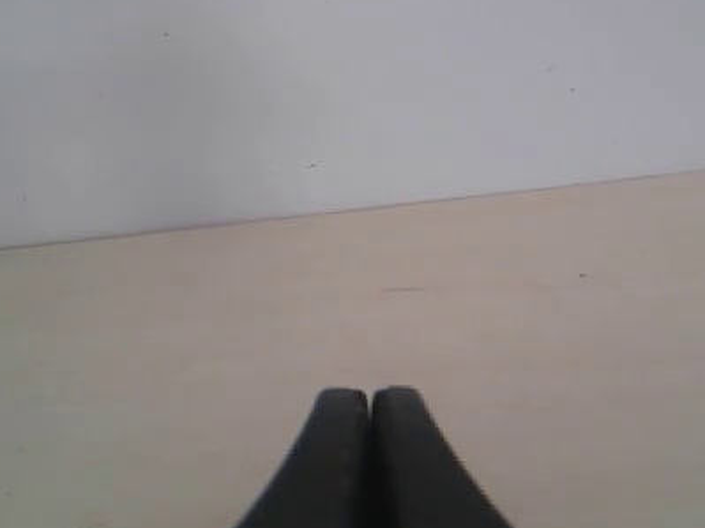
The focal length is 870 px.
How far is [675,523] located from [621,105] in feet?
1.191

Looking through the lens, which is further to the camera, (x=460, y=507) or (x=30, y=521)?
(x=30, y=521)

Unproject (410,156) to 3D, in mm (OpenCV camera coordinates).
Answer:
(47, -86, 689)

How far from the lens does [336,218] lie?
27.70 inches

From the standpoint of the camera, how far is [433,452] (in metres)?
0.098

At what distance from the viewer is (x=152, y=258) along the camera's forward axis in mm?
689

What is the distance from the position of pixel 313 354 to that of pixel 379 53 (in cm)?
24.8

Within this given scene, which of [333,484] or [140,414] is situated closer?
[333,484]

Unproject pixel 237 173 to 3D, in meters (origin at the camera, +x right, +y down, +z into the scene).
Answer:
(-0.094, -0.074, 0.713)

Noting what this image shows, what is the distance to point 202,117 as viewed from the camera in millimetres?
691

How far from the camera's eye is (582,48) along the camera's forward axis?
632mm

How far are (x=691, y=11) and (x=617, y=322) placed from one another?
25.2 centimetres

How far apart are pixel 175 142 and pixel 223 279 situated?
139 mm

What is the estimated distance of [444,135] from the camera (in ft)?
2.222

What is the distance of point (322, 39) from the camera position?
65.0 centimetres

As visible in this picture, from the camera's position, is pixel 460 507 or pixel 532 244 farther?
pixel 532 244

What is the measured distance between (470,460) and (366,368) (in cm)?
10.1

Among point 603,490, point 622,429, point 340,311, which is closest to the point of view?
point 603,490

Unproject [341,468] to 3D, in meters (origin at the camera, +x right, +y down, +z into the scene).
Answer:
(-0.001, 0.022, 0.094)

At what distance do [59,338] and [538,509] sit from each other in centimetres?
35.3

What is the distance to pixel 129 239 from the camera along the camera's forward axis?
2.401 ft

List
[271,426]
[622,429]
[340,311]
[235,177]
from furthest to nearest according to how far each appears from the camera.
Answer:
[235,177], [340,311], [271,426], [622,429]

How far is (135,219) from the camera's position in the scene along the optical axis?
0.744 m
